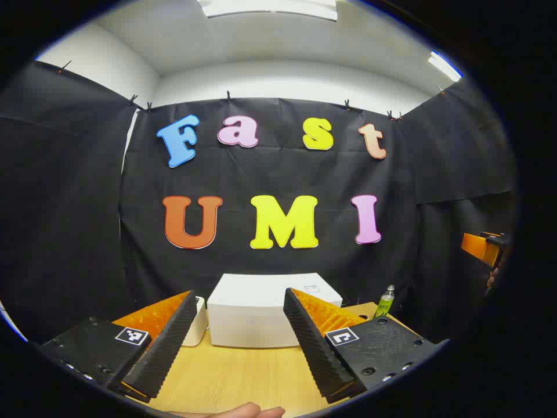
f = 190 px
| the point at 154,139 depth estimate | 83.4 centimetres. |
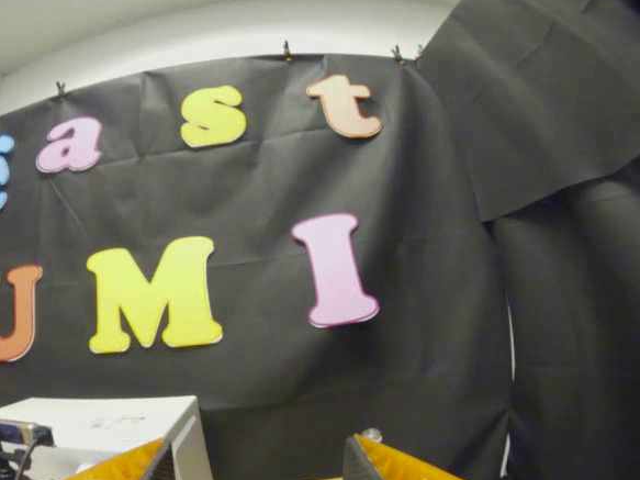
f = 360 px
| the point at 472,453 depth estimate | 67.5 centimetres. |
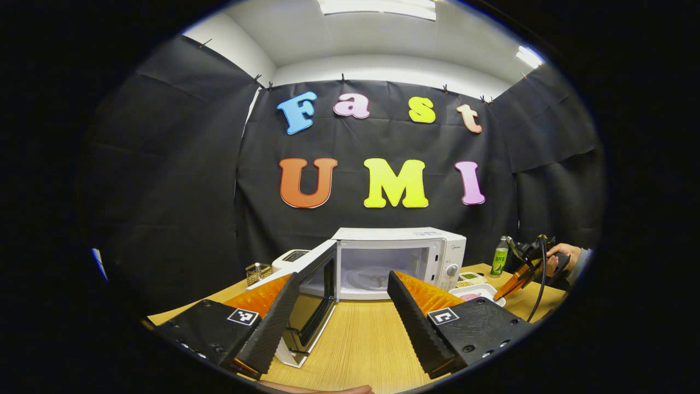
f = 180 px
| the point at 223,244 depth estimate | 72.5 centimetres. |
